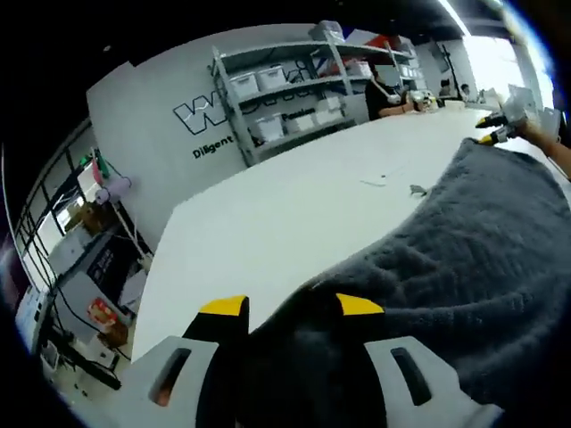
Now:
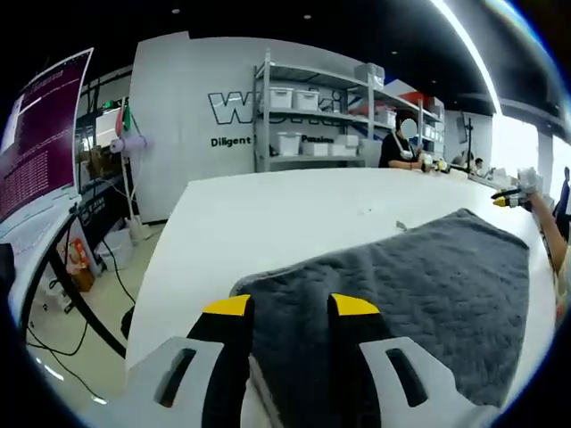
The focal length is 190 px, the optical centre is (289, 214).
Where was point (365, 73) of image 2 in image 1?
[321, 32]
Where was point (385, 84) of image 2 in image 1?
[346, 37]
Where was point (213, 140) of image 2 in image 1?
[195, 152]
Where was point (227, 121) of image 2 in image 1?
[201, 129]
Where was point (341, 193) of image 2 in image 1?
[338, 164]
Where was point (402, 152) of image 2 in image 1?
[389, 97]
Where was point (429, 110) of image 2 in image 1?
[398, 49]
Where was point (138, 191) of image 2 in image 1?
[140, 229]
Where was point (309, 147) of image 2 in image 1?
[292, 124]
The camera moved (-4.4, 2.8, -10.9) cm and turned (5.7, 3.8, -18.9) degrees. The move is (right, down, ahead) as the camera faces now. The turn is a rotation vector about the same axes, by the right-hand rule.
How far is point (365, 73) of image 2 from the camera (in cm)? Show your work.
In image 1: (321, 32)
Lens distortion: too large to triangulate
Depth by eye ≈ 214.0 cm
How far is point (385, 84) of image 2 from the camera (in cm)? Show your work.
In image 1: (346, 37)
Lens distortion: too large to triangulate
Depth by eye ≈ 287.2 cm
